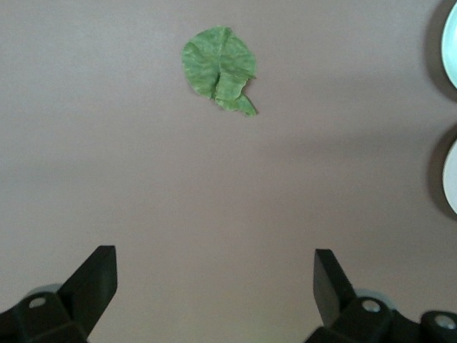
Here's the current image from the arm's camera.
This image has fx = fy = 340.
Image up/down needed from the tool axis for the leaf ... Up
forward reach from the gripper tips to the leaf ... 36.3 centimeters
